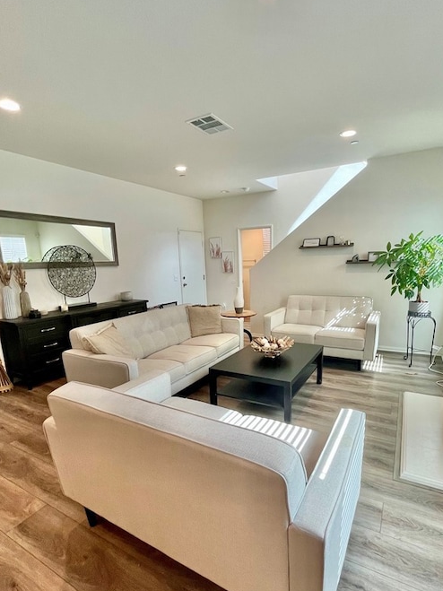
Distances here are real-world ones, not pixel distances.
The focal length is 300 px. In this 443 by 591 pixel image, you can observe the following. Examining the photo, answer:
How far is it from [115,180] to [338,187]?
3432 mm

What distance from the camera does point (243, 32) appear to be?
188cm

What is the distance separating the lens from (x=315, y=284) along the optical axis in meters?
4.95

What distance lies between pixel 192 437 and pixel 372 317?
351cm

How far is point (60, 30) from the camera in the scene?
1.84 m

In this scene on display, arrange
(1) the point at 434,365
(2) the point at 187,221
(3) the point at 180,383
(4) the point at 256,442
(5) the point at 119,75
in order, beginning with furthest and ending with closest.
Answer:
(2) the point at 187,221 > (1) the point at 434,365 > (3) the point at 180,383 > (5) the point at 119,75 > (4) the point at 256,442

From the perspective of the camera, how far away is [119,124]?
3.00 m

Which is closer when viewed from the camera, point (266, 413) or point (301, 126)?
point (266, 413)

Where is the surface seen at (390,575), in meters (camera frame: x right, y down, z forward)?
(0.76, 1.25, 1.20)

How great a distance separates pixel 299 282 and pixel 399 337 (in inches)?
68.0

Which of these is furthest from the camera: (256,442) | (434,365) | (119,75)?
(434,365)

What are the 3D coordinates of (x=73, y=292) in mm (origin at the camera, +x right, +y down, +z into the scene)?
(-2039, 4, 4259)

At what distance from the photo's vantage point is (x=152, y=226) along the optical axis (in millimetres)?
5557

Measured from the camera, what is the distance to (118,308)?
14.4 ft

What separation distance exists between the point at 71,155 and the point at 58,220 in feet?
2.66

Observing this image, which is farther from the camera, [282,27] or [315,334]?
[315,334]

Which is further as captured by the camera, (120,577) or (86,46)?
(86,46)

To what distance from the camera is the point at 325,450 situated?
1161 mm

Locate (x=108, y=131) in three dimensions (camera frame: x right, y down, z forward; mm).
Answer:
(-1102, -1564, 3163)

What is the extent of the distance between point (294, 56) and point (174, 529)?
8.83 feet

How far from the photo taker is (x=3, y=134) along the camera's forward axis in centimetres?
320

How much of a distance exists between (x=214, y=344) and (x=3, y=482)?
2.12m

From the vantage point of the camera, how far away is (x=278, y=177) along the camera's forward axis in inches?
213
